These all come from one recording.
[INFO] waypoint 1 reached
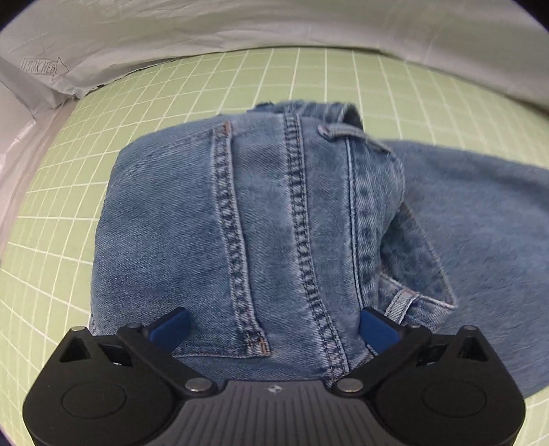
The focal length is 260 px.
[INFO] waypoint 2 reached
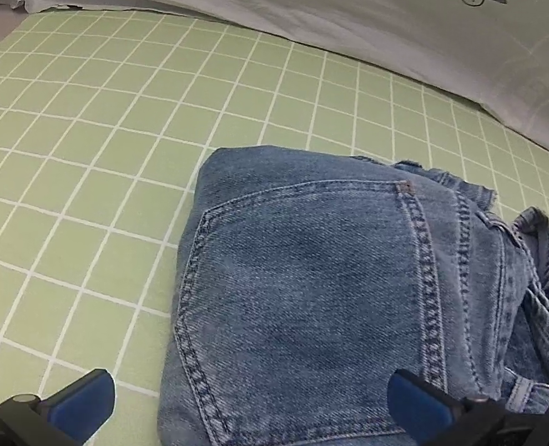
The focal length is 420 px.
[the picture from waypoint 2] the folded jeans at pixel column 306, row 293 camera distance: 0.203 metres
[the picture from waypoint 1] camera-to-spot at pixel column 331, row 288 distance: 0.139 metres
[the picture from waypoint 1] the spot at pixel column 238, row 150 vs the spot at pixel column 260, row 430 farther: the spot at pixel column 238, row 150
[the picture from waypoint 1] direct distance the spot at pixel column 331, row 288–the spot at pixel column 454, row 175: 0.162 metres
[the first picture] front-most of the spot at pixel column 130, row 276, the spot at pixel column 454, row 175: the spot at pixel column 130, row 276
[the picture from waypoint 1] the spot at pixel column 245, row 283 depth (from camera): 0.128 metres
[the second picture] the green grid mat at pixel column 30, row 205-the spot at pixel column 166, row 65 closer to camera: the green grid mat at pixel column 30, row 205
